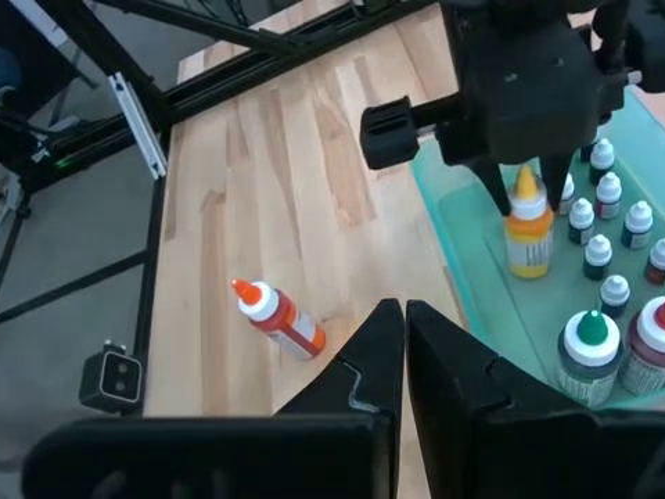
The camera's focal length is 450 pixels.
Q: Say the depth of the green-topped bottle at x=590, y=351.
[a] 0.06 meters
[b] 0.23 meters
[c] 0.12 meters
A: b
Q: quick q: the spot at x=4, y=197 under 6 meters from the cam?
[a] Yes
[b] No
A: a
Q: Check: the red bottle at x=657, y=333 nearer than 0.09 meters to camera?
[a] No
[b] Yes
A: a
